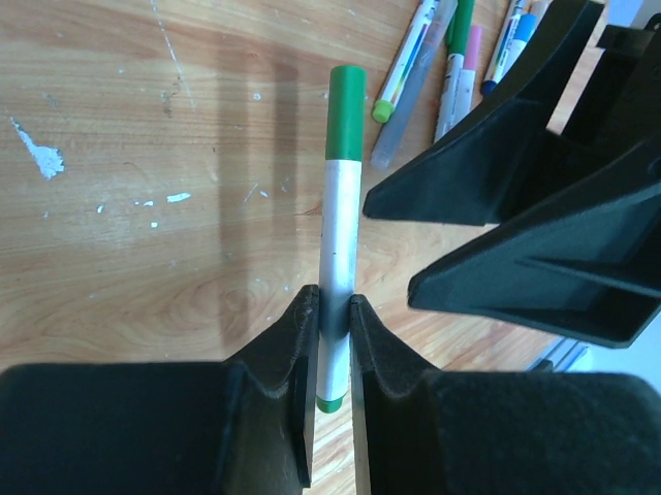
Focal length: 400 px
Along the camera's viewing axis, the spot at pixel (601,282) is 13 cm out.
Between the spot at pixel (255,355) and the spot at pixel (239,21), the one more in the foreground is the spot at pixel (255,355).
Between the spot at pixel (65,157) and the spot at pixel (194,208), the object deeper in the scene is the spot at pixel (194,208).
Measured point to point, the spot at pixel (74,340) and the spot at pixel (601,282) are 17 cm apart.
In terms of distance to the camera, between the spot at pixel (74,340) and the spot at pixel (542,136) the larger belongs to the spot at pixel (542,136).
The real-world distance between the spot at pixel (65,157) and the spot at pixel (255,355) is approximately 9 cm.
